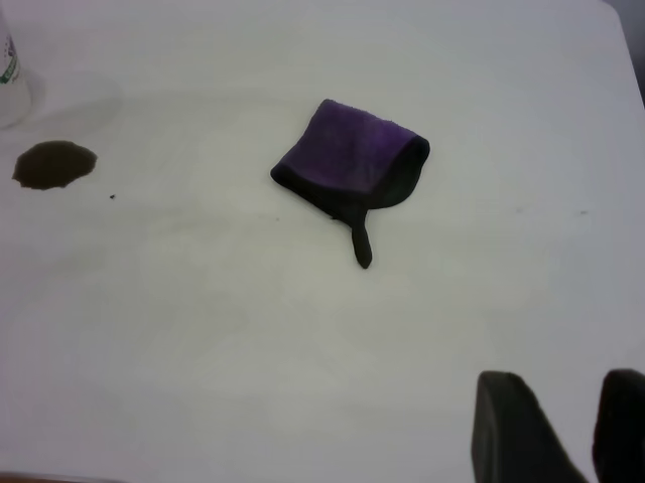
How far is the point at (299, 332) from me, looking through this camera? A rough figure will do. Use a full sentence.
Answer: The point at (299, 332) is at a depth of 50 cm.
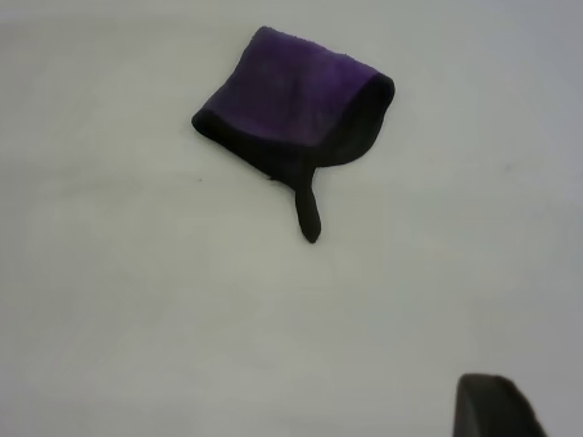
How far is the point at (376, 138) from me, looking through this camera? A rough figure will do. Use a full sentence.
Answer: The point at (376, 138) is at a depth of 58 cm.
